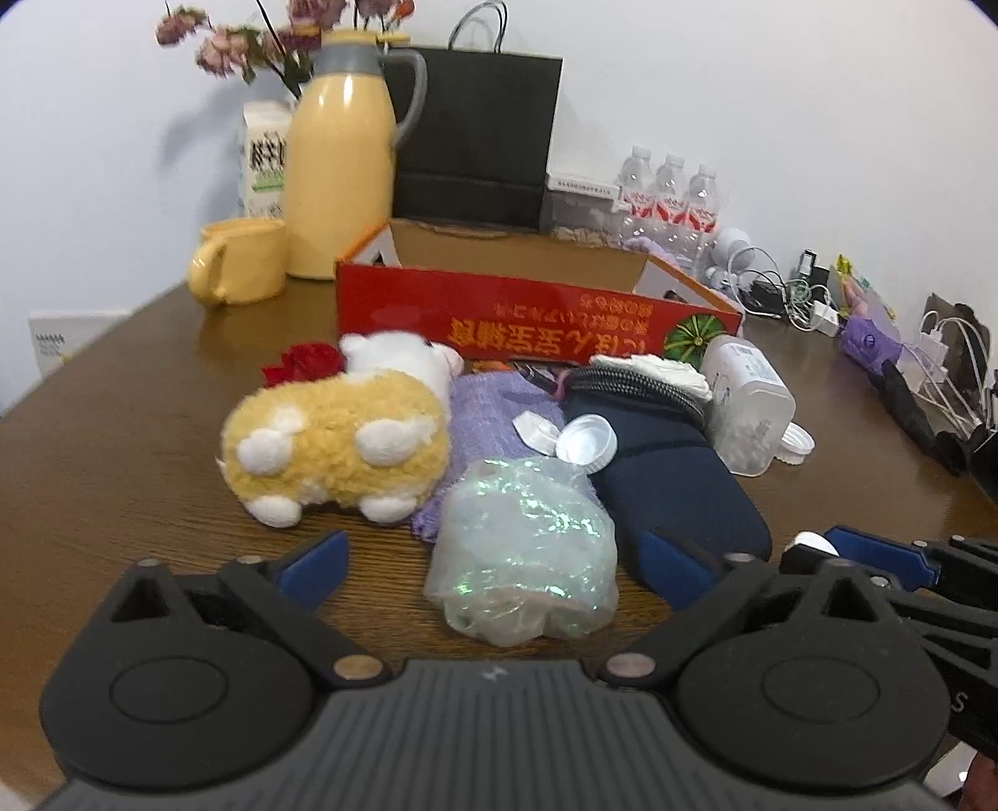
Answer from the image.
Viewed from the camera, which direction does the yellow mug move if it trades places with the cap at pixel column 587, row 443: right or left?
Right.
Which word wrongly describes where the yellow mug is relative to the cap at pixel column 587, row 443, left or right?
Right.
